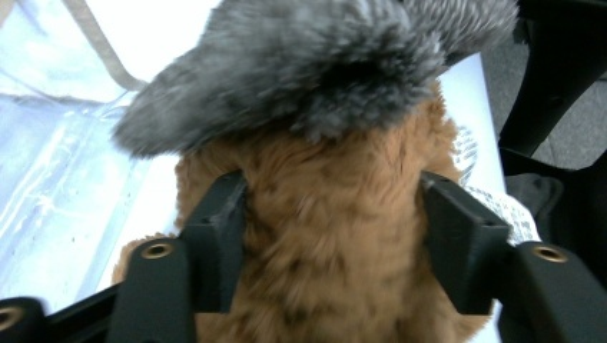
### need distance the grey cloth near 315,65 to the brown fur near 329,250
Give it in inches. A rough figure will do. Answer in JSON.
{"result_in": 2}

### If I drew a straight line from the surface at 264,196 to the surface at 56,240, how long would it be in inches? A rough figure will do. Answer in JSON.
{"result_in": 9}

### Tell me the distance from the camera to the grey cloth near 315,65. Give it in inches. A rough figure will do. Answer in JSON.
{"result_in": 3}

### hey which is further back, the surface at 56,240 or the brown fur near 329,250
Answer in JSON.
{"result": "surface at 56,240"}

### Checking: how far is the surface at 229,233 from my camera right now in inches? A rough figure will do. Answer in JSON.
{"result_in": 3}

### Depth to the surface at 457,302, please. Give it in inches. A rough figure will do. Answer in JSON.
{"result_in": 3}

### What depth would a depth sensor at the camera report for the surface at 264,196 in inches? A rough figure will do. Answer in JSON.
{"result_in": 4}

